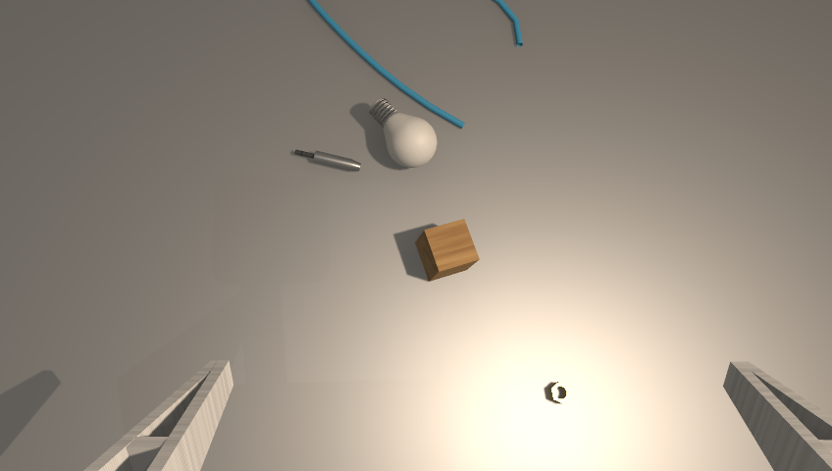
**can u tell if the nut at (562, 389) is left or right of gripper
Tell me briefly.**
Should be right.

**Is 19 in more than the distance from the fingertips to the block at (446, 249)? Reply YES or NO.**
YES.

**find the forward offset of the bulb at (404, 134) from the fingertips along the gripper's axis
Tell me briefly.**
About 11.5 in along the axis.

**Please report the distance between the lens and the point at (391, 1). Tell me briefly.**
Roughly 18.2 in from the viewpoint.

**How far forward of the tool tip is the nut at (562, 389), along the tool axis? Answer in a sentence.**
The nut at (562, 389) is 8.6 in ahead.

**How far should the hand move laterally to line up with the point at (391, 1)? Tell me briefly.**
Something like 1.5 in to the left.

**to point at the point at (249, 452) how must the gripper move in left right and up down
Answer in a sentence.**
Translate 4.6 in to the left and 7.7 in down.

